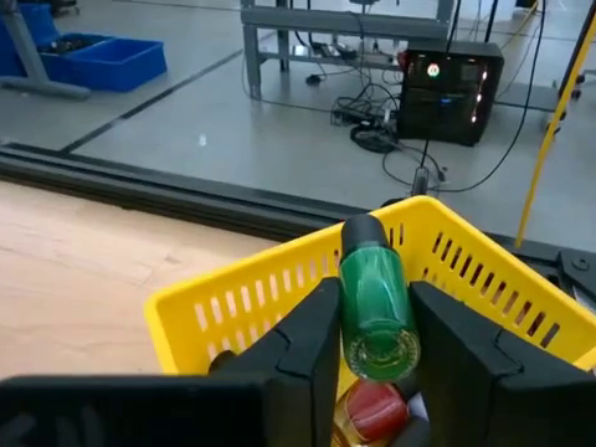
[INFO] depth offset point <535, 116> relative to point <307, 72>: -0.67 meters.
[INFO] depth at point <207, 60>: 3.46 meters.
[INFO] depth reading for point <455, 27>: 2.15 meters.
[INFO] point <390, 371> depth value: 0.09 meters.
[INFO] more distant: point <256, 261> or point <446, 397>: Point <256, 261>.
